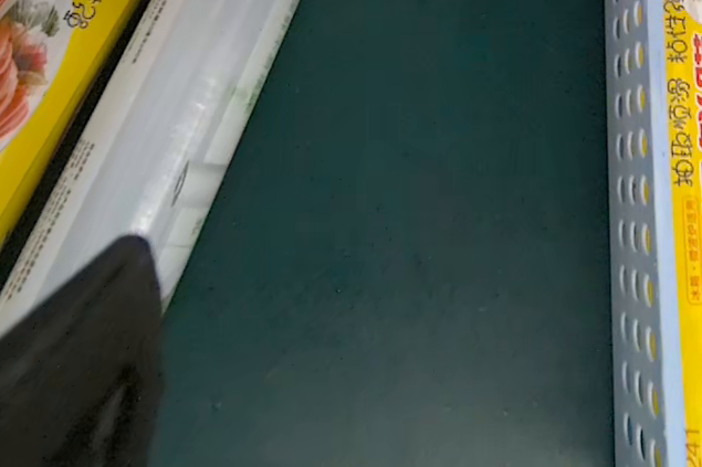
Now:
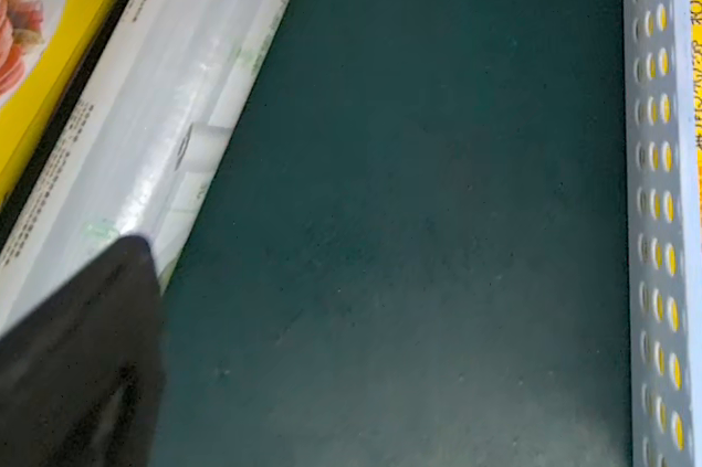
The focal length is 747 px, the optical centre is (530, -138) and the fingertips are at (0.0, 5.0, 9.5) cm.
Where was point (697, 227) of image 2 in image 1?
[673, 259]
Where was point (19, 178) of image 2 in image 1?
[21, 215]
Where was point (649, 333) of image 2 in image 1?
[629, 364]
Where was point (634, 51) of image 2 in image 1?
[614, 87]
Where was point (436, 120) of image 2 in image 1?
[423, 156]
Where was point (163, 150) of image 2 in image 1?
[160, 187]
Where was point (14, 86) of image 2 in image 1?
[19, 126]
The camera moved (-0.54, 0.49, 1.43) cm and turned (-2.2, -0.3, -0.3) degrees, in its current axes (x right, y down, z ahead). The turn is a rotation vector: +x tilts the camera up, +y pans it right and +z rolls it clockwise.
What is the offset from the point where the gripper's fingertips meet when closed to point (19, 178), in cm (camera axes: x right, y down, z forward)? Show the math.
Same point in image 1: (21, 215)
Lens distortion: small, but non-square pixels can throw off triangulation
Depth by eye: about 24.2 cm
Right of the camera: about -16.6 cm
Down from the camera: about 9.6 cm
Offset = (right, down, depth) - fingertips = (-16.6, 9.6, 24.2) - (0.0, 5.0, 9.5) = (-16.6, 4.6, 14.7) cm
If I closed now, would that point be between the fingertips? no
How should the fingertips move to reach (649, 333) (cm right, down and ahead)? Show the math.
Same point in image 1: (629, 364)
Lens distortion: small
Corrected for the turn = (629, 364) rotated by (2.2, 0.3, 0.3) degrees = (628, 324)
Parallax in x = 628 - 649 = -21 px
Pixels from centre = 628 - 530 = 98 px
Depth = (focal length * move right - pixels from centre * move ahead) / parallax = (747 * (-0.54) - 98 * 1.43) / (-21) = (-403.38 - 140.14) / (-21) = -543.52 / (-21) = 25.9 cm
Right of the camera: about 4.1 cm
Down from the camera: about 15.4 cm
Offset = (right, down, depth) - fingertips = (4.1, 15.4, 25.9) - (0.0, 5.0, 9.5) = (4.1, 10.4, 16.4) cm
If I closed now, would that point be between the fingertips? no
